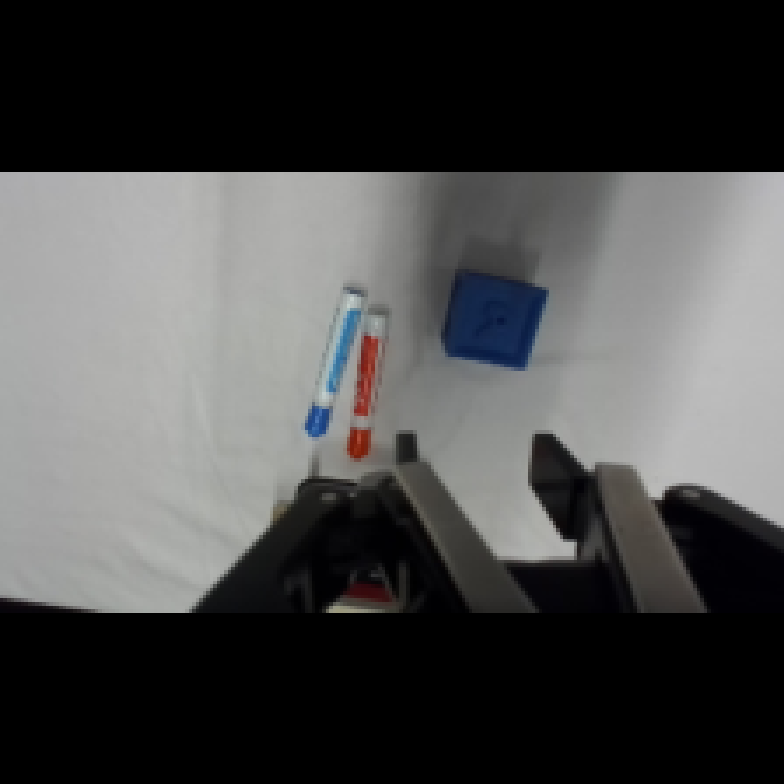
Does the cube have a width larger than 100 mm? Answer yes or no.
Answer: No
